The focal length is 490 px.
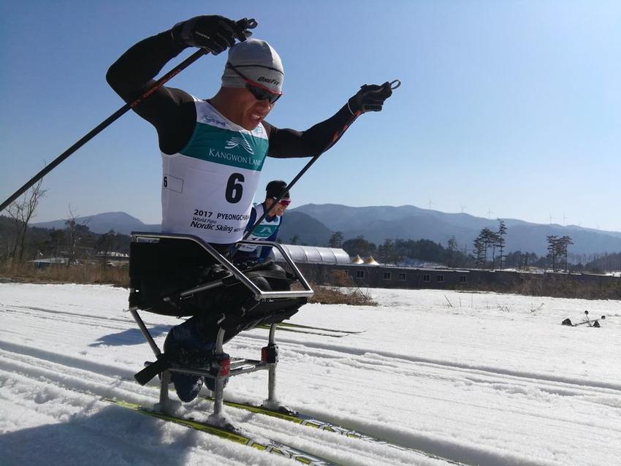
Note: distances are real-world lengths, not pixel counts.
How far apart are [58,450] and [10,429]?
1.37ft

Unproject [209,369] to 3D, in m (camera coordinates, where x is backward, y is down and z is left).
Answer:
(-2.32, 0.65, 0.48)

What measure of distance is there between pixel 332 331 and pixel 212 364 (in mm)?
3919

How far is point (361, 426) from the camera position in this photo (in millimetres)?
2621

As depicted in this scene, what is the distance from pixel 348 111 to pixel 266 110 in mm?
968

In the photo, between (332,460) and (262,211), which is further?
(262,211)

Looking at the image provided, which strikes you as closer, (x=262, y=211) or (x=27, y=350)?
(x=27, y=350)

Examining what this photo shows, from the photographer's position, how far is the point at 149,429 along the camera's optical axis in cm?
239

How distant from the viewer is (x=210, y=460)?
2.07 meters

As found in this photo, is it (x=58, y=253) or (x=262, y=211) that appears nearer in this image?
(x=262, y=211)

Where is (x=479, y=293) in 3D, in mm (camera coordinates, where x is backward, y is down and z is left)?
(-18281, 2242, -6292)

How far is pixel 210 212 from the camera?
2648 mm

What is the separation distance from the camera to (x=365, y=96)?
11.3ft

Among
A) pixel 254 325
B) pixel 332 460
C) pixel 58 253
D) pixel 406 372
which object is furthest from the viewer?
pixel 58 253

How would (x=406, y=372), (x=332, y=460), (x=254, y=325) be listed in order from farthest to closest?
(x=406, y=372) → (x=254, y=325) → (x=332, y=460)

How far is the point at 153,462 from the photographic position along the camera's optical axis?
2023 mm

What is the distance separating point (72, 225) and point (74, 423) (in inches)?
1329

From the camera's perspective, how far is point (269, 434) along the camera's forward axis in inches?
94.9

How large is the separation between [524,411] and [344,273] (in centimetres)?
1573

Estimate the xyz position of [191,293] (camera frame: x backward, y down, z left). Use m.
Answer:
(-2.32, 0.29, 0.56)

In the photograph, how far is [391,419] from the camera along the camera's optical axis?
2711mm

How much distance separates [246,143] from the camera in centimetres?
276

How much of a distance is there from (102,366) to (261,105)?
236cm
